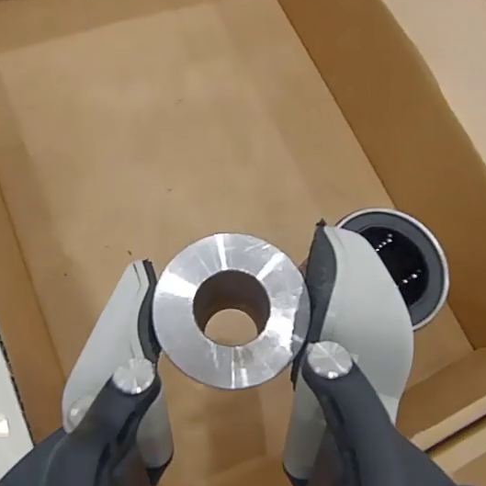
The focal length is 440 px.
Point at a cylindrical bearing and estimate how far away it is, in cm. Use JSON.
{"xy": [219, 272], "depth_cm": 11.0}
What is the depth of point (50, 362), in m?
0.19
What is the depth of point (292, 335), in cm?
10.6
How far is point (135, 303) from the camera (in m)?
0.11
